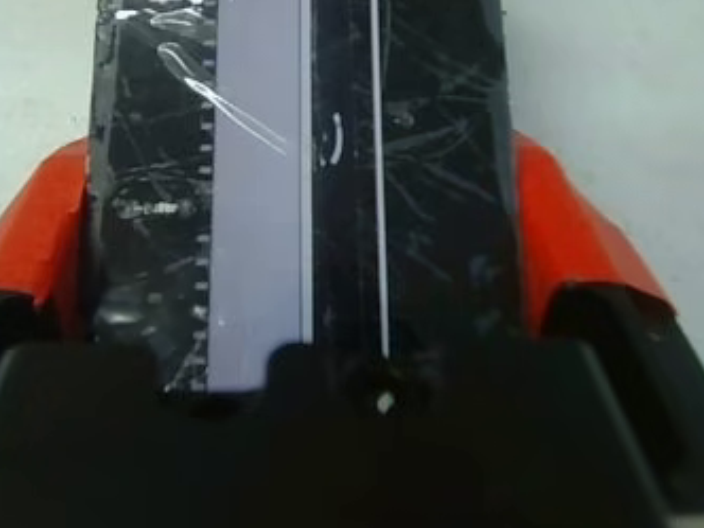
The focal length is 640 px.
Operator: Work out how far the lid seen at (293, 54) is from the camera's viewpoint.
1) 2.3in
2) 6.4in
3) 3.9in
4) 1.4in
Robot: 3)
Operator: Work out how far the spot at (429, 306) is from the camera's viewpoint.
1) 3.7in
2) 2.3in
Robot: 1)
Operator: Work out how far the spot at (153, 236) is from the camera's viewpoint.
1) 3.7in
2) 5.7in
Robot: 1)
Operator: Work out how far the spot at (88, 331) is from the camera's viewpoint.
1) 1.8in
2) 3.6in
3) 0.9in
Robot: 2)
